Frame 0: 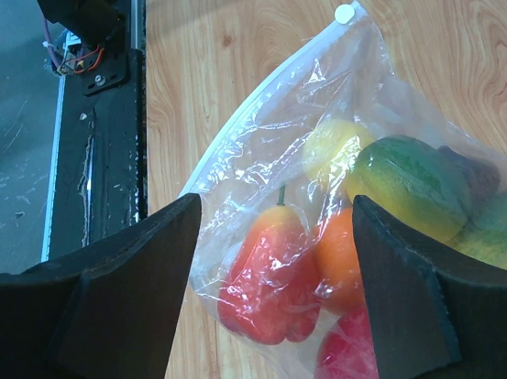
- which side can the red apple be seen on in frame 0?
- Right
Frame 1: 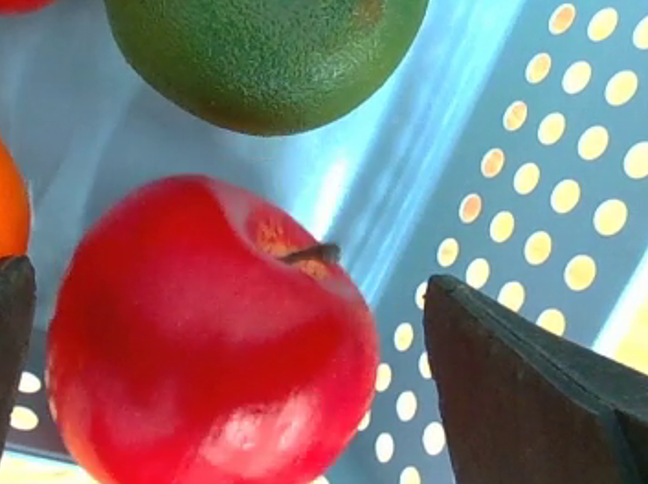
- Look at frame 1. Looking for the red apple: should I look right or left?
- Left
